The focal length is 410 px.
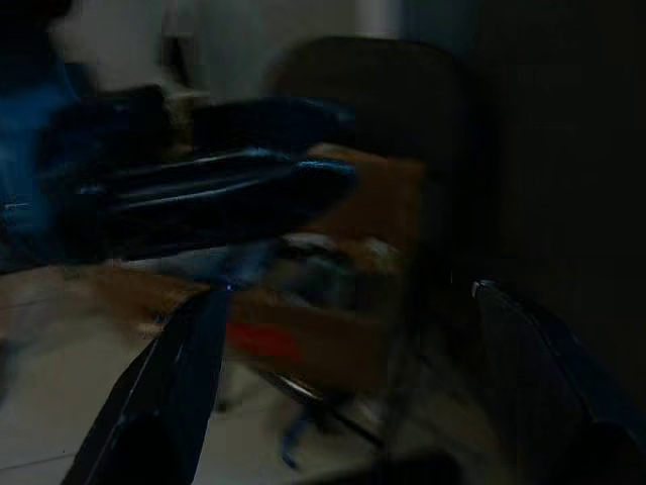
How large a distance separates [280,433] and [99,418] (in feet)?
2.716

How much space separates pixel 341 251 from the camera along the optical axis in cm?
73.4

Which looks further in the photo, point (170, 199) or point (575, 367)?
point (170, 199)

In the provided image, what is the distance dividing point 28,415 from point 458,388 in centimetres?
88.9

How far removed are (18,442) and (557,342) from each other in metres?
1.055

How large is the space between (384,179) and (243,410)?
549 millimetres

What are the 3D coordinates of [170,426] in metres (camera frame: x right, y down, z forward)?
(-0.026, 0.032, 0.069)

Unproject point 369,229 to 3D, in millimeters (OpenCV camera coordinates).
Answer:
(89, -11, 757)

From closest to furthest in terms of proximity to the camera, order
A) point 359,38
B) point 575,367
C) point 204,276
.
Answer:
1. point 575,367
2. point 204,276
3. point 359,38

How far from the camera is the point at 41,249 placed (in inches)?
4.27

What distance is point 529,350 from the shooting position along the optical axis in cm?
8.3

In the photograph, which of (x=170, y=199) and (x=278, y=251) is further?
(x=278, y=251)

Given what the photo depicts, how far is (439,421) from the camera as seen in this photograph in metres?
0.805

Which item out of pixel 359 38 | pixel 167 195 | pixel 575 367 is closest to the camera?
pixel 575 367

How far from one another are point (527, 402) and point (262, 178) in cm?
8.2

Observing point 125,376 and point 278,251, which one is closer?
point 125,376

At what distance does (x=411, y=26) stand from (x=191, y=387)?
855mm

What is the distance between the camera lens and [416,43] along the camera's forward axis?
703 millimetres

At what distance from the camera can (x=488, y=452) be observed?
30.06 inches

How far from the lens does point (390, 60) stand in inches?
30.24

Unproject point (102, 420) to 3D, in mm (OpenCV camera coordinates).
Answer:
(-36, 31, 68)

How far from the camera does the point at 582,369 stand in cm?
7.2

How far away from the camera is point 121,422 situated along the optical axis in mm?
66
